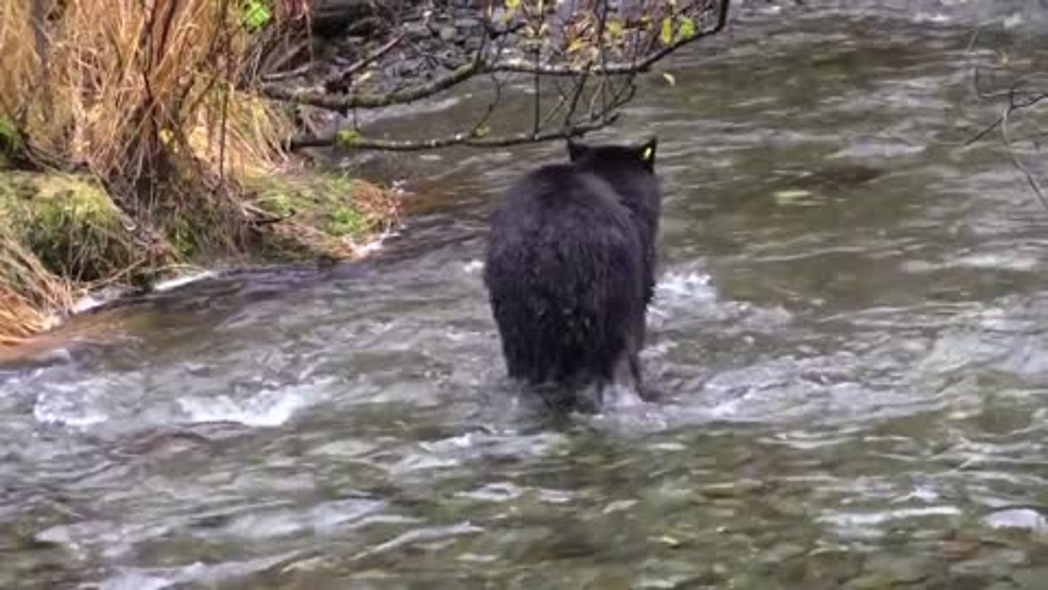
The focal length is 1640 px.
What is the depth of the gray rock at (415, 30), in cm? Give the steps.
Opposite edges: (402, 31), (432, 31)
True span ≈ 26.6 cm
Span in pixels = 432 - 402 = 30 px
Distance = focal length × true span / span in pixels = 1640 × 26.6 / 30 = 1454.1 cm
